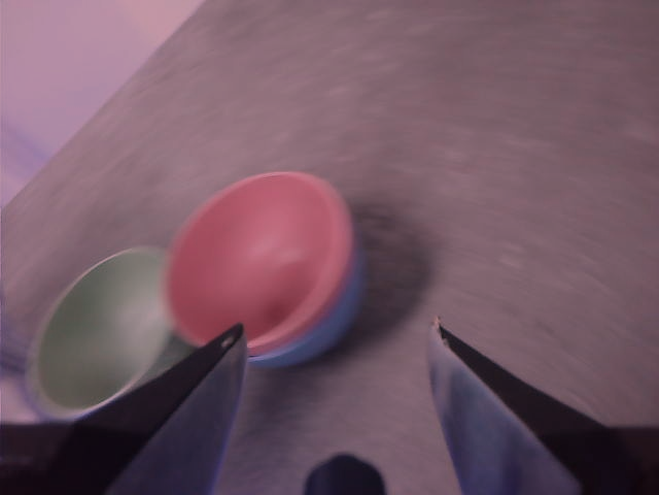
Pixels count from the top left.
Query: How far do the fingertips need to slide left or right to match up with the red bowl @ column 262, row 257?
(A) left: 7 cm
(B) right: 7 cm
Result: (A)
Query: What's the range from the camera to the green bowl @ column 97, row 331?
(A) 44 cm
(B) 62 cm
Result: (A)
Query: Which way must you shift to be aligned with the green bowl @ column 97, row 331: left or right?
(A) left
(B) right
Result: (A)
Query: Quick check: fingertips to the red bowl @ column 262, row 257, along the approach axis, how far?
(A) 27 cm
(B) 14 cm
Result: (A)
